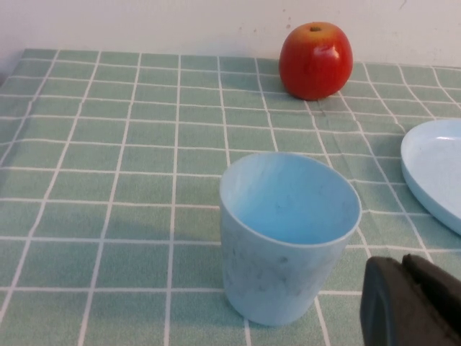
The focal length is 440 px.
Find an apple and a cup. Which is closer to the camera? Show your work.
Apple: at (316, 59), depth ≈ 45.6 cm
Cup: at (287, 233), depth ≈ 28.5 cm
Depths: 28.5 < 45.6
Closer: cup
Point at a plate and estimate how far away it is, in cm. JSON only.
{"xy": [439, 174], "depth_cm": 40.0}
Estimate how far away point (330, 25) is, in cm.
47.1
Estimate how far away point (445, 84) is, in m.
0.56
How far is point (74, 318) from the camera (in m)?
0.26
